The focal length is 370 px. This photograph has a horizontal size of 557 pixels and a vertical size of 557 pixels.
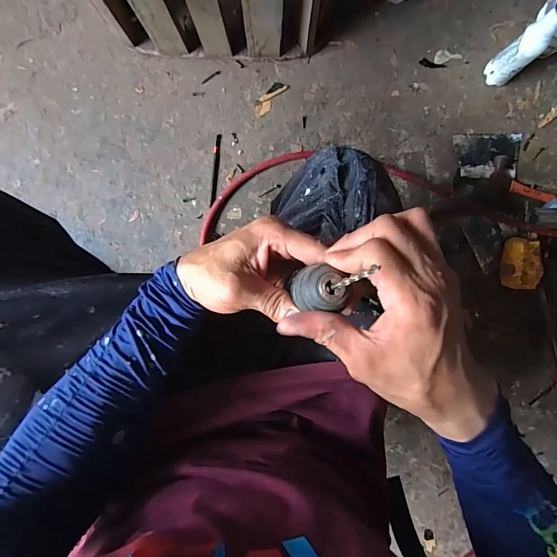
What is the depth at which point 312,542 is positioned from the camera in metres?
0.263

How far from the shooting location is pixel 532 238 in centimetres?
65.7

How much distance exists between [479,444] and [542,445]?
0.660 m

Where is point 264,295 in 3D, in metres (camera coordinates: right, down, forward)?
(-0.010, 0.012, 0.282)

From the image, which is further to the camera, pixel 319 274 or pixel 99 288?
pixel 99 288

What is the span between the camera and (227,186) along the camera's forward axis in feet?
2.333

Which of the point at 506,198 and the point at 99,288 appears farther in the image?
the point at 506,198

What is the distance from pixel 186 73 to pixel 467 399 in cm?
74.1

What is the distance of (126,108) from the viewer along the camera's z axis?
28.10 inches

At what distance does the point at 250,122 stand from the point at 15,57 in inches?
17.83

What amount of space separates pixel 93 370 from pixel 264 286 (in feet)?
0.512

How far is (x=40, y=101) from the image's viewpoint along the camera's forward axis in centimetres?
71.3

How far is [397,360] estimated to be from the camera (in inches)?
9.05

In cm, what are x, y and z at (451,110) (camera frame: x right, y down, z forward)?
(35.8, -34.7, 71.2)

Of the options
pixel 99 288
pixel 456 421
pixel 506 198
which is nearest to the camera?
pixel 456 421

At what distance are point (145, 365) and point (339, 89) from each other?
646mm

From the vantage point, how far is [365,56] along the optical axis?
0.708m

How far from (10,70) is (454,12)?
0.886 meters

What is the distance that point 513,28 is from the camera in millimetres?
702

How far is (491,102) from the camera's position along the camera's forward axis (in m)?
0.716

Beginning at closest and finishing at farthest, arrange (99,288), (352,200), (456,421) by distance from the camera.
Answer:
(456,421)
(99,288)
(352,200)

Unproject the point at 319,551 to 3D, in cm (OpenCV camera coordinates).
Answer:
(2.9, 18.2, 25.7)

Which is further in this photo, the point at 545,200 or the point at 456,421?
the point at 545,200
